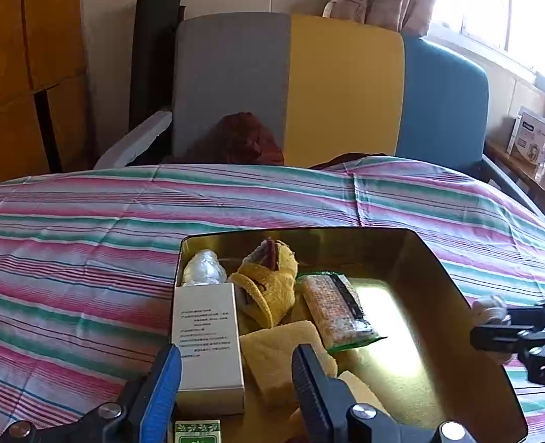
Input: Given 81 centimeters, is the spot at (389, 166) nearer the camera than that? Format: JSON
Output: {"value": true}
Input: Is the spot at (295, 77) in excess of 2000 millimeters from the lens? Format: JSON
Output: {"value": false}
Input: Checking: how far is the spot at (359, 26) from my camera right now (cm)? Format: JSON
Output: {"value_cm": 86.5}
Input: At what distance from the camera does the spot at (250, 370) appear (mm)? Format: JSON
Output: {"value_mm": 217}
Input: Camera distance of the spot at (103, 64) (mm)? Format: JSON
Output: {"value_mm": 1116}
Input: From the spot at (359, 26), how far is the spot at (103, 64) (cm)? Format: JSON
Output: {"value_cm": 104.5}
